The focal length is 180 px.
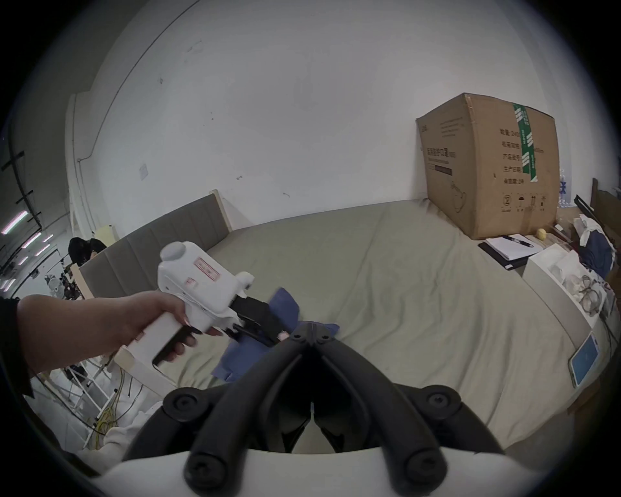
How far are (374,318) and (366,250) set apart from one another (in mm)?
304

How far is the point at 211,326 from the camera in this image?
0.207 m

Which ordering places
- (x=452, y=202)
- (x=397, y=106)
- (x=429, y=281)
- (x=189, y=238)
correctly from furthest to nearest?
(x=189, y=238) → (x=397, y=106) → (x=452, y=202) → (x=429, y=281)

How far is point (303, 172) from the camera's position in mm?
1143

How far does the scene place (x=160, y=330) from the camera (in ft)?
0.501

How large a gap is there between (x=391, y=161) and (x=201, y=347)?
4.115ft

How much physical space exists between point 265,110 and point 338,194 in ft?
2.525

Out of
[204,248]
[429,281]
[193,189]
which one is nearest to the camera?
[429,281]

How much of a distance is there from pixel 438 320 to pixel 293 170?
3.752ft

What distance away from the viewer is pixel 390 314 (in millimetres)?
352

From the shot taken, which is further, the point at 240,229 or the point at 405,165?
the point at 240,229

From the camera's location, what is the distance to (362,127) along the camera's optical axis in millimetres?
917

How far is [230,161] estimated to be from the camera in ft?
3.985

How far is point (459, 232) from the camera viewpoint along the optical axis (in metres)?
0.547

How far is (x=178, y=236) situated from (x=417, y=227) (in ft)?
4.322

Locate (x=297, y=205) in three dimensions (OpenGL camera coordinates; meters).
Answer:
(-0.087, 0.305, -1.263)

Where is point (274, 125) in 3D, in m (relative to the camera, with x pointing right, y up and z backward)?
(-0.233, 0.813, -1.021)

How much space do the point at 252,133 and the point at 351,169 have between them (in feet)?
2.390

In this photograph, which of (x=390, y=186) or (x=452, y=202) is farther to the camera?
(x=390, y=186)

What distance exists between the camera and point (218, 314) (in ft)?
0.645

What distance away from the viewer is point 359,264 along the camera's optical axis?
0.551 meters

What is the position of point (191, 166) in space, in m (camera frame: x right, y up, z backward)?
(-1.052, 0.726, -1.306)
